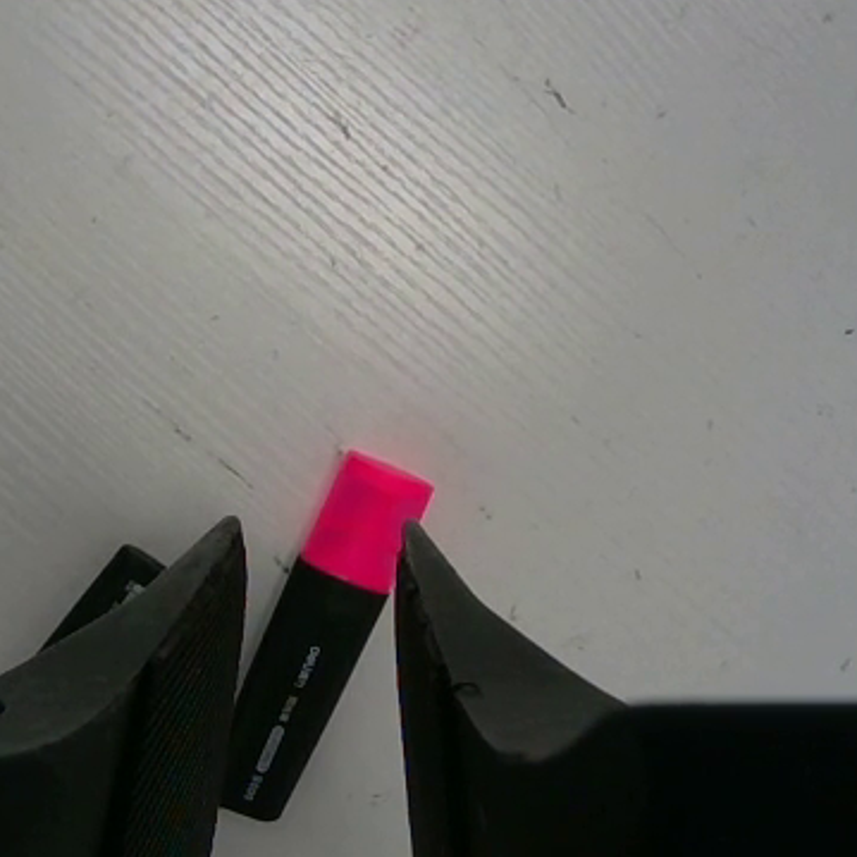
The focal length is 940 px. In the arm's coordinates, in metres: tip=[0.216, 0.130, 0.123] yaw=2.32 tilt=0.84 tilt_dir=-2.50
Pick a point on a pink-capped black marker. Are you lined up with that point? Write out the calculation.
Pink-capped black marker: at (340, 583)
Going straight down, the gripper lands at: (288, 472)
Gap right in the image ≈ 0.014 m
Gap up in the image ≈ -0.029 m
Image right, in the arm's axes = (cos(yaw), sin(yaw)) = (cos(2.32), sin(2.32)) = (-0.681, 0.732)
Image up, in the arm's axes = (-sin(yaw), cos(yaw)) = (-0.732, -0.681)
Move = gap right × image right + gap up × image up = 0.014 × (-0.681, 0.732) + (-0.029) × (-0.732, -0.681) = (0.012, 0.030) m
New position = tip + move = (0.216, 0.130) + (0.012, 0.030) = (0.228, 0.160) m
Length of the move = √(0.012² + 0.030²) = 0.032 m
Lined up (within 0.02 m)? 0.032 ≥ 0.02, so no
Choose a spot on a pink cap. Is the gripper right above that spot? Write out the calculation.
Pink cap: at (371, 504)
Going straight down, the gripper lands at: (288, 472)
Gap right in the image ≈ 0.022 m
Gap up in the image ≈ -0.008 m
Image right, in the arm's axes = (cos(yaw), sin(yaw)) = (cos(2.32), sin(2.32)) = (-0.681, 0.732)
Image up, in the arm's axes = (-sin(yaw), cos(yaw)) = (-0.732, -0.681)
Move = gap right × image right + gap up × image up = 0.022 × (-0.681, 0.732) + (-0.008) × (-0.732, -0.681) = (-0.009, 0.022) m
New position = tip + move = (0.216, 0.130) + (-0.009, 0.022) = (0.207, 0.152) m
Length of the move = √((-0.009)² + 0.022²) = 0.024 m
Lined up (within 0.02 m)? 0.024 ≥ 0.02, so no
